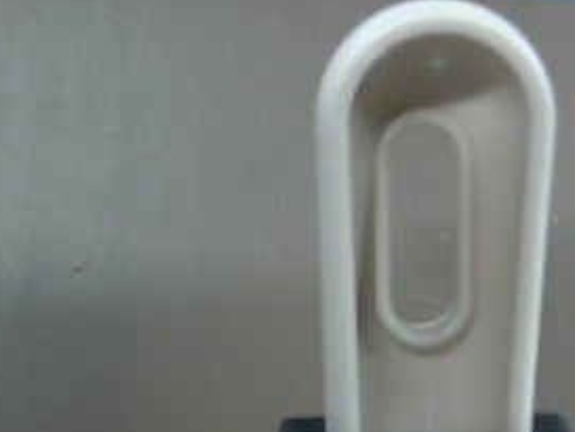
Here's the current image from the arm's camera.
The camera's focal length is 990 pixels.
Operator: Tell me the distance from the viewpoint to point (367, 142).
Robot: approx. 140mm
Operator: Tell me the distance from the viewpoint to point (538, 378).
Robot: approx. 227mm
Operator: Tell me the distance from the viewpoint to point (298, 127).
Robot: approx. 234mm
Operator: Tell me the distance from the viewpoint to point (367, 283).
Robot: approx. 149mm
Operator: Tell me the distance from the viewpoint to point (262, 182).
Robot: approx. 232mm
Operator: Tell me the distance from the viewpoint to point (215, 156).
Robot: approx. 232mm
